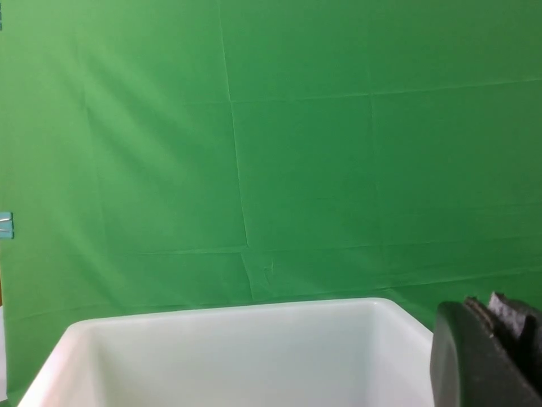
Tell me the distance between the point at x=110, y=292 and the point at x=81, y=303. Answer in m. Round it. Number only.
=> 0.04
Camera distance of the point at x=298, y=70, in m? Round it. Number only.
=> 0.67
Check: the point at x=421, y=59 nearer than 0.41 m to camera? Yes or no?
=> No.
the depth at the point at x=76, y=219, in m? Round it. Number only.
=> 0.68
